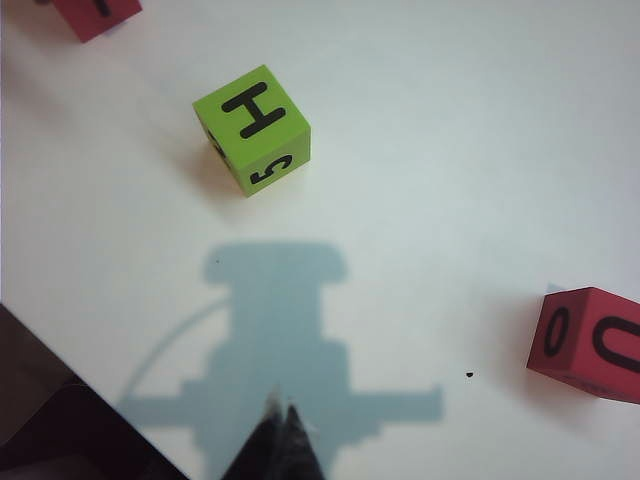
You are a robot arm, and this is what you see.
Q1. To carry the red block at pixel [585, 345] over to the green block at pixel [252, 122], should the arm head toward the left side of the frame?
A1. yes

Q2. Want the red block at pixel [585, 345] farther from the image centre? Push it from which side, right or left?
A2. left

